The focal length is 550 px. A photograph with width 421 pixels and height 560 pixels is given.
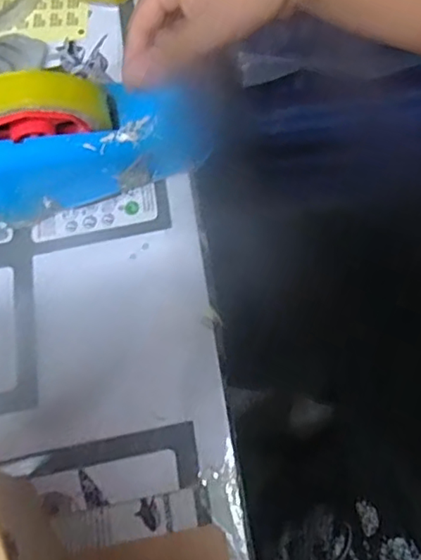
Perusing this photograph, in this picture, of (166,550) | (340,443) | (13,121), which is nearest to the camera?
(13,121)

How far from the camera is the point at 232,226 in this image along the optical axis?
2.167ft

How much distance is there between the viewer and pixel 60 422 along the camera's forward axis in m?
0.421

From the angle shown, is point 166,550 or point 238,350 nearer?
point 166,550

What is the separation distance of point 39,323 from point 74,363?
0.129ft

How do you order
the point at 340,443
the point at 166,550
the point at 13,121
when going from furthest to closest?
the point at 340,443 > the point at 166,550 > the point at 13,121

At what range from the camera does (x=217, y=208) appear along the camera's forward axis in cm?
65.3

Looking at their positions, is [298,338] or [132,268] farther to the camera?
[298,338]

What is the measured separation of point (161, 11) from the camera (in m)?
0.334

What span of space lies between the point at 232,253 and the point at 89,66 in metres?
0.281

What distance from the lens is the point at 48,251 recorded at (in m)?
0.434

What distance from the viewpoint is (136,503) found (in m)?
0.407

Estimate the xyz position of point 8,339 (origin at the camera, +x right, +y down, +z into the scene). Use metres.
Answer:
(-0.145, 0.037, 0.433)

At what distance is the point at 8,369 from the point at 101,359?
0.215 ft

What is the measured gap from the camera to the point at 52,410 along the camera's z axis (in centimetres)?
42.3

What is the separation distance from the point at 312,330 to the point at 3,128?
1.379ft

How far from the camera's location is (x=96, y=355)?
1.402ft

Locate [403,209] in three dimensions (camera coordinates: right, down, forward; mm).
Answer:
(223, -85, 619)

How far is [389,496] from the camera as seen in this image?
52.5 centimetres

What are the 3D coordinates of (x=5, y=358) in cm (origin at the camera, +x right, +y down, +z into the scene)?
(-14.5, 5.0, 43.2)

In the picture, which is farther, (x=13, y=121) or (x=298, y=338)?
(x=298, y=338)

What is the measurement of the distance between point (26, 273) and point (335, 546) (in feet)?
1.141

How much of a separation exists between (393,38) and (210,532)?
35.1cm
